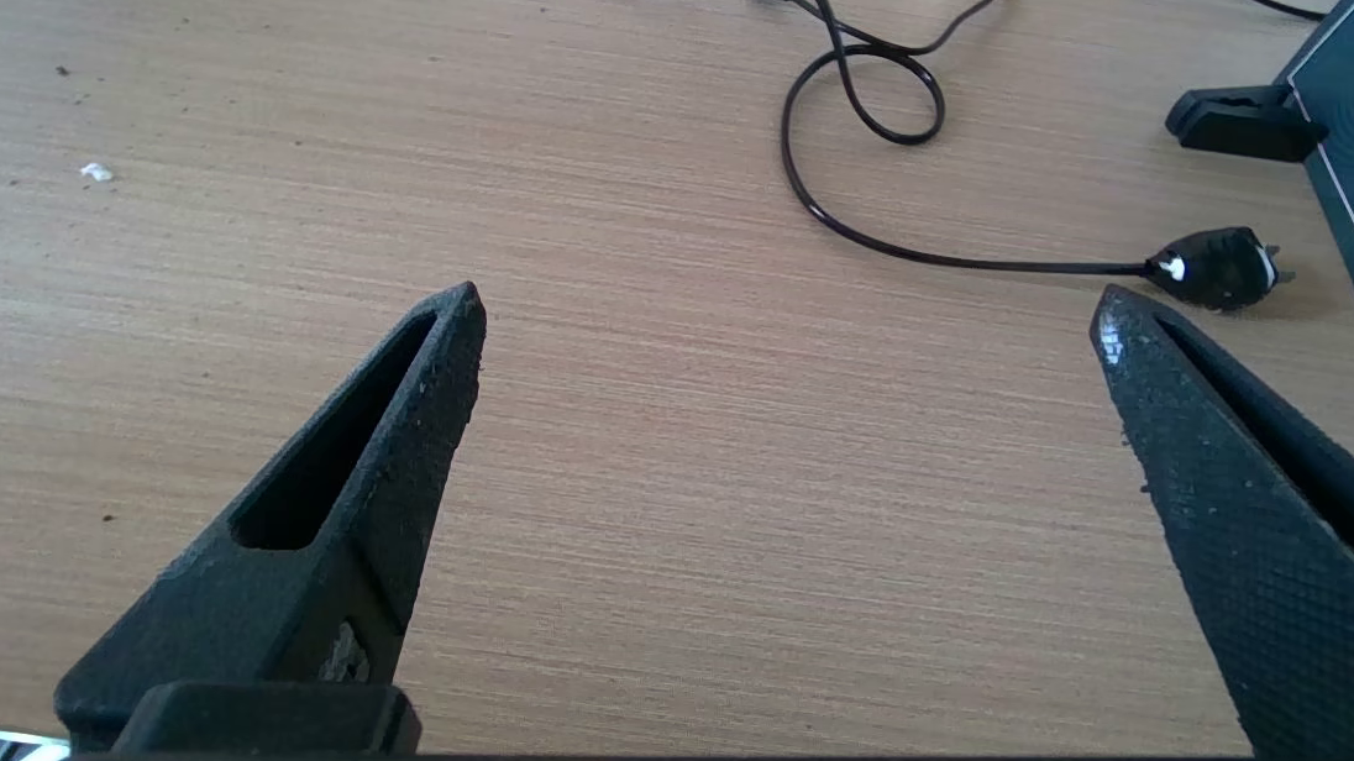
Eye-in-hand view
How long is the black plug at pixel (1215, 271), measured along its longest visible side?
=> Around 45 millimeters
